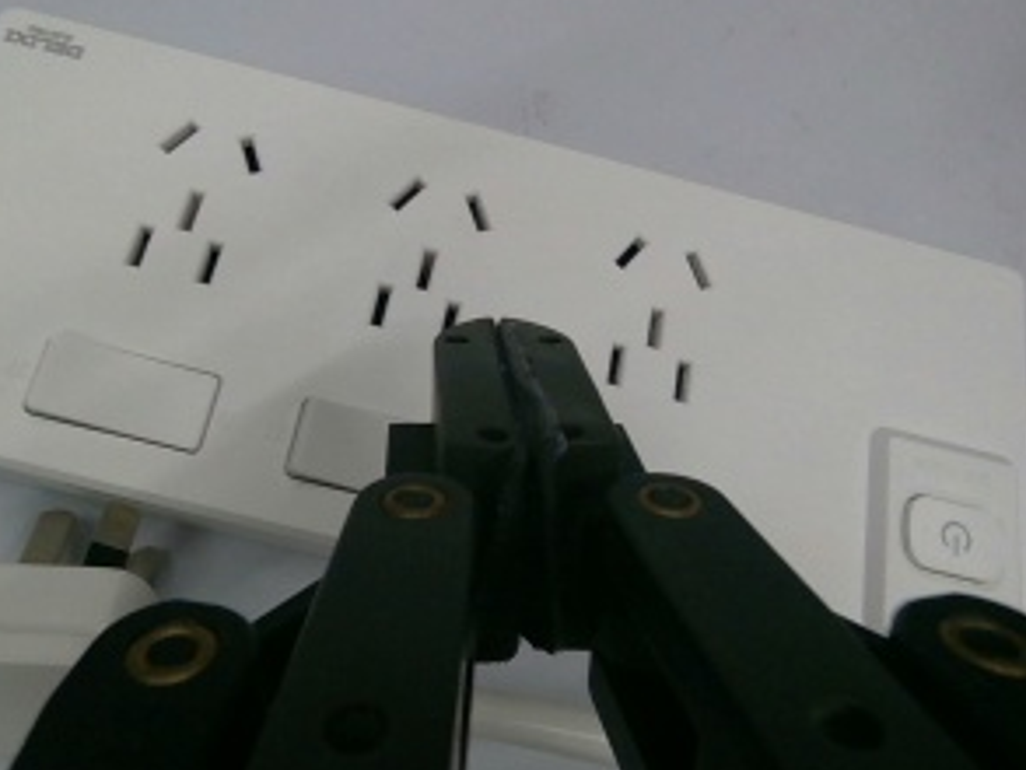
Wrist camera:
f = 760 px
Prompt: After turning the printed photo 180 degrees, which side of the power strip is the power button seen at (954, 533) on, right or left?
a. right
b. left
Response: b

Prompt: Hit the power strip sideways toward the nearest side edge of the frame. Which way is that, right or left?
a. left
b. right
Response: a

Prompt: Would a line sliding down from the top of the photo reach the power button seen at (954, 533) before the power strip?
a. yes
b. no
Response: b

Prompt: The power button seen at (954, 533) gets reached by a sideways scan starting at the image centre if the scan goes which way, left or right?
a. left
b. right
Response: b

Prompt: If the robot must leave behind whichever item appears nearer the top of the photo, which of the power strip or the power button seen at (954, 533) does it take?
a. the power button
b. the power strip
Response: a

